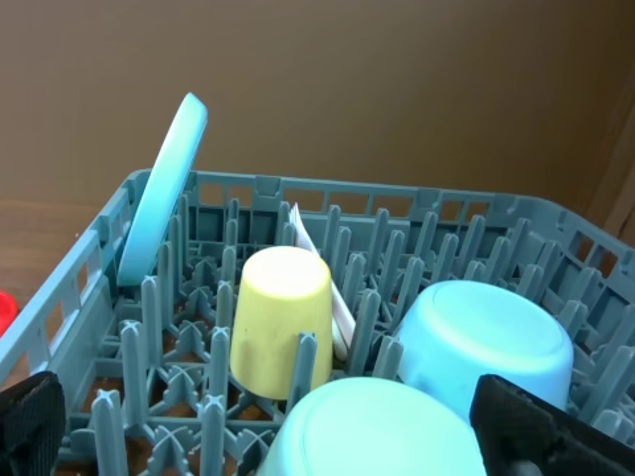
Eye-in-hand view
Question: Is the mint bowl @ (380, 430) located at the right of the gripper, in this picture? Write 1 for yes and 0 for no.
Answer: 1

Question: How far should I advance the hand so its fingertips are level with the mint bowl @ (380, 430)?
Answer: 2.7 in

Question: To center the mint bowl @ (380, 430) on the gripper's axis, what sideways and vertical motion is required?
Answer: right 2.0 in, down 3.6 in

